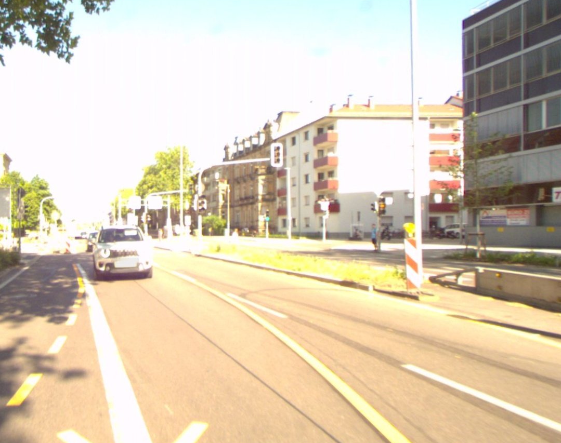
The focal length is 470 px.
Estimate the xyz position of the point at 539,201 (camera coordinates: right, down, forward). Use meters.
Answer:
(14.97, -1.21, 36.57)

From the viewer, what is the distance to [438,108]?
67670mm

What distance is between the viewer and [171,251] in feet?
102

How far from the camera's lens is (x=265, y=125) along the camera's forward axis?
75.2 meters

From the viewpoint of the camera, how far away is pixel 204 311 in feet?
30.4

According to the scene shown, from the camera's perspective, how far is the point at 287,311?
379 inches

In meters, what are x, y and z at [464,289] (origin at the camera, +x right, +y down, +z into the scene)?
(4.08, 1.68, 13.58)

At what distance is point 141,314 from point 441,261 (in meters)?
20.5

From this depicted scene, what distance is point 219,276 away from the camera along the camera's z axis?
1581 cm

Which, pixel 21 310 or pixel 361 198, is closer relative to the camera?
pixel 21 310

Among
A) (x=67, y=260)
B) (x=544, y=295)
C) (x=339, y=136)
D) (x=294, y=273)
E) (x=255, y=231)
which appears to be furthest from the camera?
(x=255, y=231)

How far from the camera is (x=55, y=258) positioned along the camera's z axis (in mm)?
24115

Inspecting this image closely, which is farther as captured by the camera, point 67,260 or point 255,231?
point 255,231

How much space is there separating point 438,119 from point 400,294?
56396 mm

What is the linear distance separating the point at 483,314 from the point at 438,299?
4.56 ft

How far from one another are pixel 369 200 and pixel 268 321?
53.7m

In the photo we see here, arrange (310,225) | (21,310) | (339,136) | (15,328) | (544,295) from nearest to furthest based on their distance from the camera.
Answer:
1. (15,328)
2. (21,310)
3. (544,295)
4. (339,136)
5. (310,225)

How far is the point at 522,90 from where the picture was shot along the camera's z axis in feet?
123

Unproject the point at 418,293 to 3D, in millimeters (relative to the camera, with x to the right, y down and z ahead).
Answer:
(2476, 1451, 10758)

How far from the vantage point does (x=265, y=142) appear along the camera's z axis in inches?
2985

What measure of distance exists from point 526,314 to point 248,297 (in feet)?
16.1

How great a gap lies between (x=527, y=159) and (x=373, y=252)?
11.4 metres

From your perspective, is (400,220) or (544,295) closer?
(544,295)
